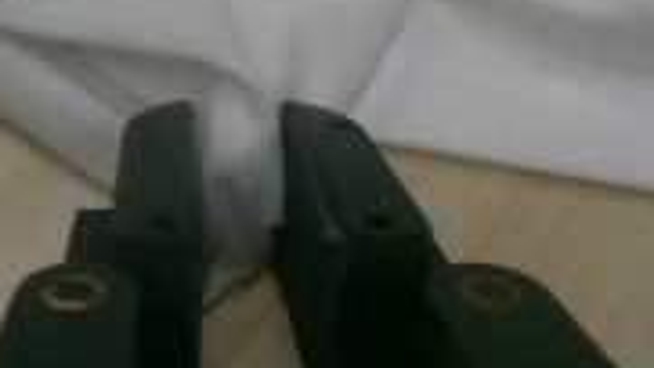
- Distance of the surface at (9,200) from the lens? (in cm)
- 9.2 cm.
- what's the real distance the surface at (623,110) to the surface at (178,1)
(in cm)
- 6.4 cm.
- Give me the depth of the surface at (290,146). (in cm)
- 9.3 cm.
- is the surface at (218,348) behind the surface at (623,110) depth-wise
Write 1 for yes and 0 for no.
- 0
- How far back from the lens is the surface at (178,1)? (in cm)
- 10.2 cm.
